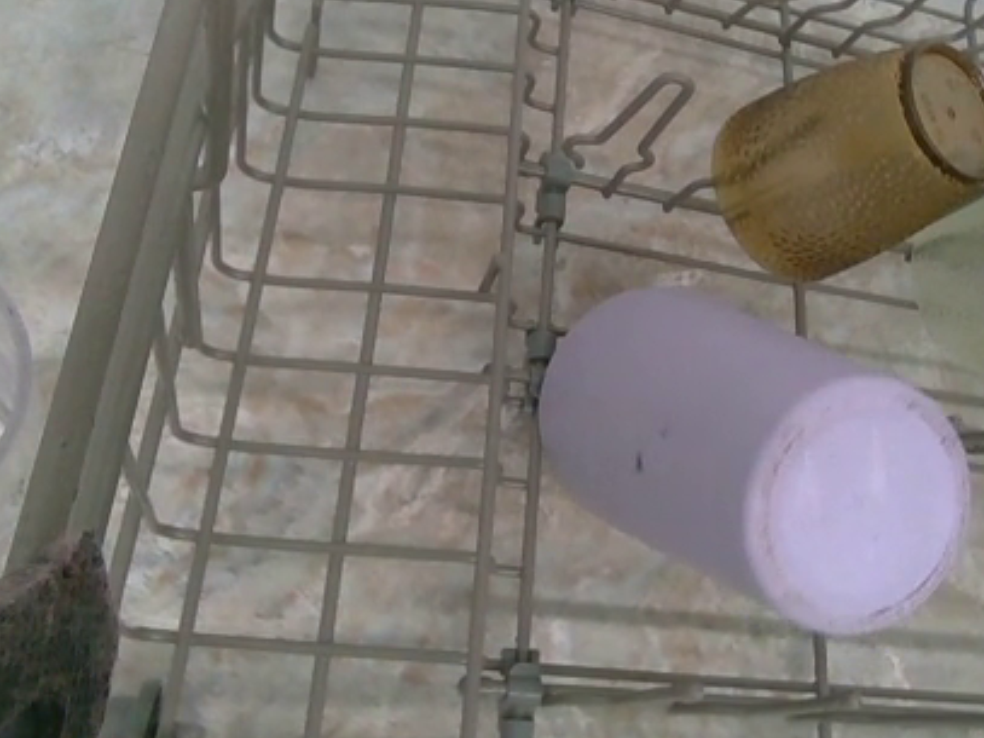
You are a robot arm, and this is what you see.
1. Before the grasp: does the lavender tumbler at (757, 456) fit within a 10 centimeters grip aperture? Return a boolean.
True
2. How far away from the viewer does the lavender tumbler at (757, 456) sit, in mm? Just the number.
216
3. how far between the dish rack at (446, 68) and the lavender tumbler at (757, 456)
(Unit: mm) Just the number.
264
